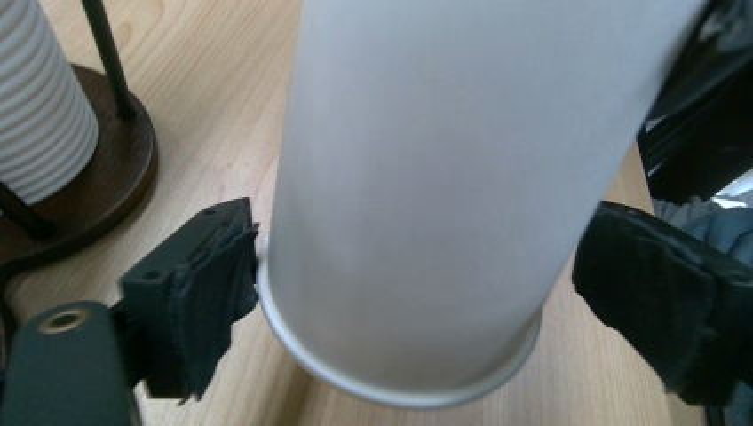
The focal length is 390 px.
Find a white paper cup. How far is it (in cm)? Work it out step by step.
Location: (48, 119)
Edges: (48, 25), (48, 194)
Size in pixels = 194 − 25 = 169 px
True size ≈ 6.1 cm
Depth = focal length × true size / size in pixels = 390 × 6.1 / 169 = 14.1 cm
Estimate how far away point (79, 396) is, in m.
0.05
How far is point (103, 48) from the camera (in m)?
0.15
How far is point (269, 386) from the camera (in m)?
0.14
